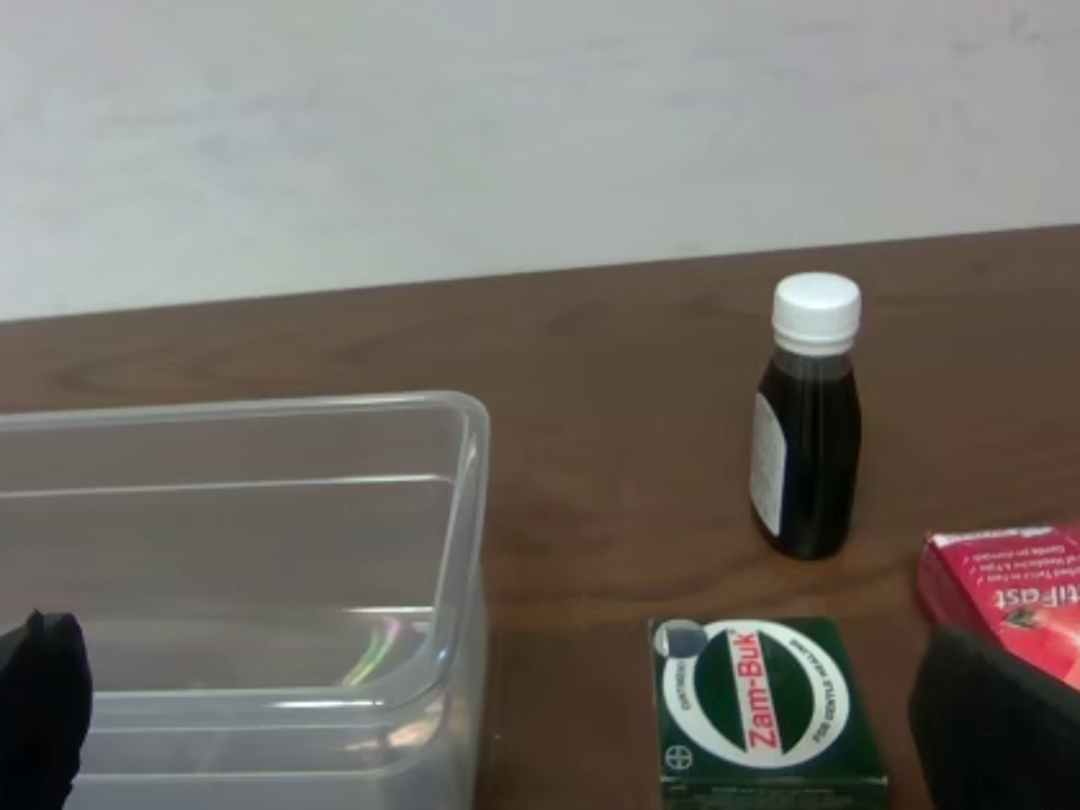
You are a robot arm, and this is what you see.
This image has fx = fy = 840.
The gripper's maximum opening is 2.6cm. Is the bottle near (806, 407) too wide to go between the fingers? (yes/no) Yes.
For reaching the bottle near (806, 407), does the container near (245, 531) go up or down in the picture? up
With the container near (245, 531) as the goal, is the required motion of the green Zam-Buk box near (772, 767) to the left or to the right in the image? left
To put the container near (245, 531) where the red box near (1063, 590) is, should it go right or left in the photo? right
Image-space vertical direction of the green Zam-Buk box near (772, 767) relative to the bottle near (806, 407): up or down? down
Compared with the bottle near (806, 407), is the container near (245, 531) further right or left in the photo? left
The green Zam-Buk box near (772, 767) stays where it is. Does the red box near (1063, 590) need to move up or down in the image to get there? down
